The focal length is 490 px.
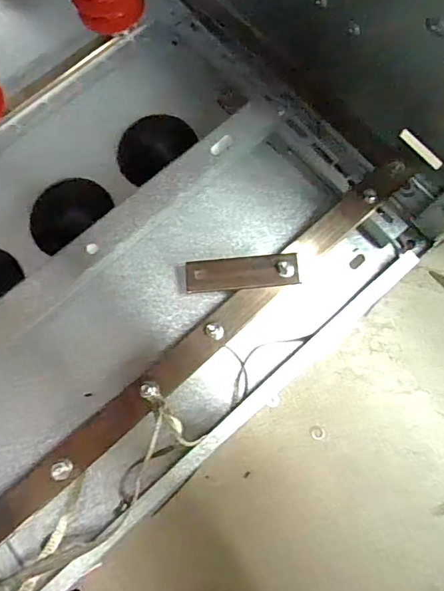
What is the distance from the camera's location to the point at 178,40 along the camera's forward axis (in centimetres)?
68.0

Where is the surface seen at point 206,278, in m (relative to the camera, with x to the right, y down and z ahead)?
(-0.018, -0.023, 0.604)

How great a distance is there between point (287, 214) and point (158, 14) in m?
0.343

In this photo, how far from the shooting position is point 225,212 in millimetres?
653

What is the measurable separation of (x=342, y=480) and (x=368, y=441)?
56 mm

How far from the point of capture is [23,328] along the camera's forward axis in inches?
24.51

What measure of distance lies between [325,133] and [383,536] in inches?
19.53

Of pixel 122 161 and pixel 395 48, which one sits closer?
pixel 395 48

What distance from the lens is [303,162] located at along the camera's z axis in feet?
2.089

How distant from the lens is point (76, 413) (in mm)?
616

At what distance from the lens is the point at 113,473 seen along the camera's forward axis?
61.6 centimetres

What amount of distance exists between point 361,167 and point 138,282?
13.04 inches

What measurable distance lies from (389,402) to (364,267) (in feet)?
0.557

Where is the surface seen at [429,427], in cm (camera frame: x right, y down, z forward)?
(25.3, 15.8, 61.4)

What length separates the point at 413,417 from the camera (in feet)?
2.024

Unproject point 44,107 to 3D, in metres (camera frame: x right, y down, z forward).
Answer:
(-0.243, -0.259, 0.642)

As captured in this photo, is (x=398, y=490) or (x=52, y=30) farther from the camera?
(x=52, y=30)

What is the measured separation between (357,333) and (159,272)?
0.268 meters

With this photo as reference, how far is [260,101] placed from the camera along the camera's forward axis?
610 millimetres

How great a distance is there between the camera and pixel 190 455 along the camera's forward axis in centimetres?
57.6

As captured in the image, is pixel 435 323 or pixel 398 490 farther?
pixel 435 323
